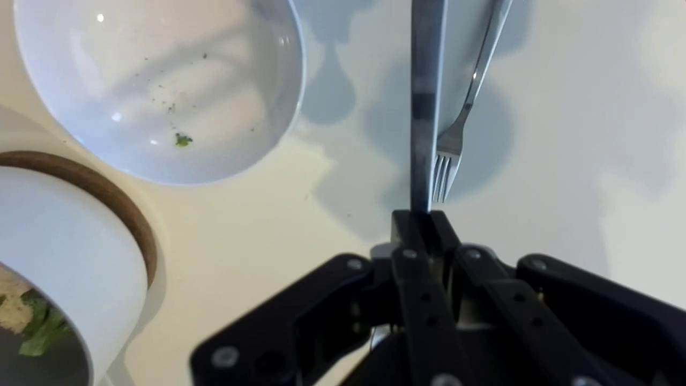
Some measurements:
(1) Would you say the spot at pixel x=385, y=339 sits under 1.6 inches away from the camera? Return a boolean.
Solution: false
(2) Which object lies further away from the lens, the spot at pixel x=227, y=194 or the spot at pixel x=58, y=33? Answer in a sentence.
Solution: The spot at pixel x=227, y=194 sits farther back.
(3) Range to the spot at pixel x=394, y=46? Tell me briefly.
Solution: 11.7 inches or so.
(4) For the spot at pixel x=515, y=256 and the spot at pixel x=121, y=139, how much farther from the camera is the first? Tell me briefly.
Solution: 3.7 inches more distance.
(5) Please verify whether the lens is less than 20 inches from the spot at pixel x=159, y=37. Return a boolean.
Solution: true
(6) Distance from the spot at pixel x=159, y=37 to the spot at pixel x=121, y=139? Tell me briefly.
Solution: About 3.2 inches apart.
